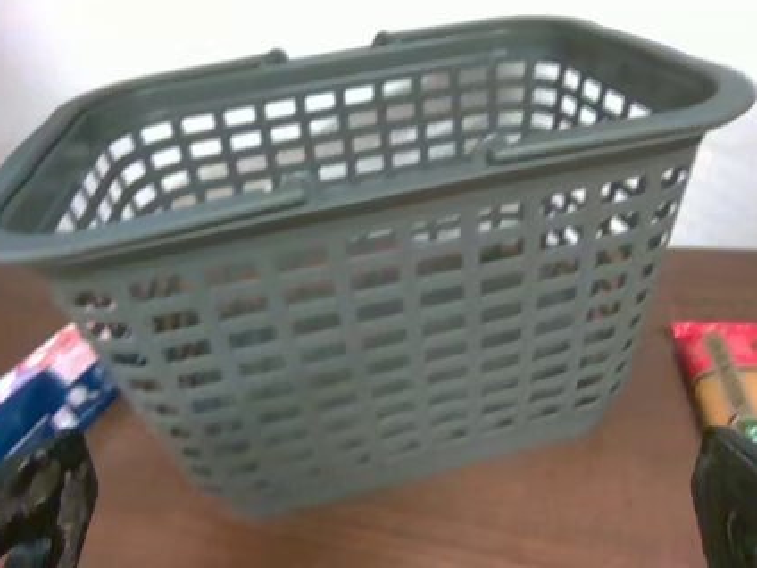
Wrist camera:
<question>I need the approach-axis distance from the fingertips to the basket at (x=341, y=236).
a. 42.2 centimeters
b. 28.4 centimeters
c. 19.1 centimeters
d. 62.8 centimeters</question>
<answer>c</answer>
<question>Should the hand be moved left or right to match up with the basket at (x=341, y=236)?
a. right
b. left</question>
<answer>b</answer>
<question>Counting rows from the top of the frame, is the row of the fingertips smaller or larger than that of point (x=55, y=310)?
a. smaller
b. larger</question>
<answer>b</answer>
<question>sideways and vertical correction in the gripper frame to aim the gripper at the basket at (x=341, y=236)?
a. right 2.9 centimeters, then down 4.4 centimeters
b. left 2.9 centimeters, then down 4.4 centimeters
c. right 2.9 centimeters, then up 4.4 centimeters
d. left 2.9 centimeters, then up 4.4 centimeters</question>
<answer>b</answer>
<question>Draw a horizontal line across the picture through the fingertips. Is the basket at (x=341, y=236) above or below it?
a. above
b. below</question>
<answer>a</answer>
